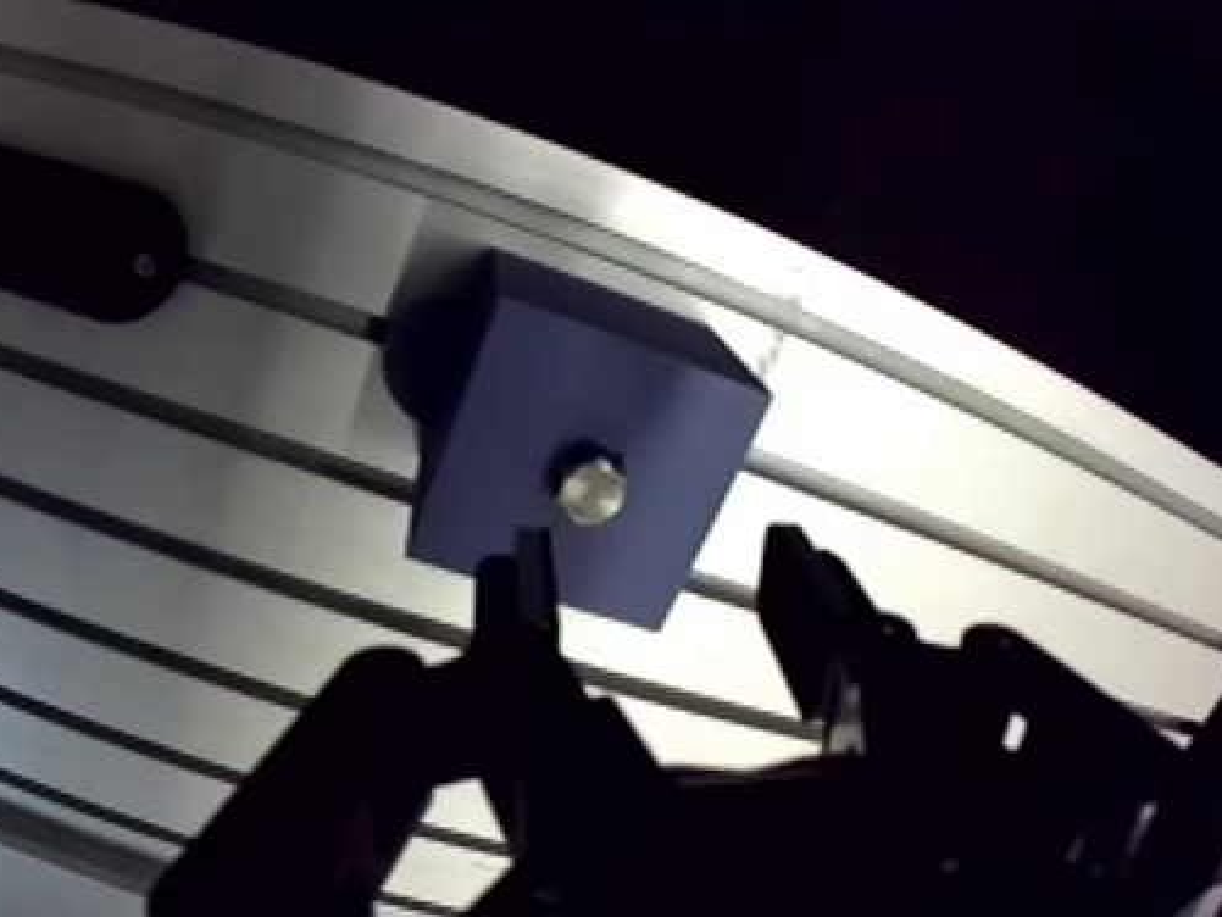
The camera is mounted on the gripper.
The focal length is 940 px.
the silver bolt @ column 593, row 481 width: 16 mm
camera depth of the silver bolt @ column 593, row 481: 231 mm
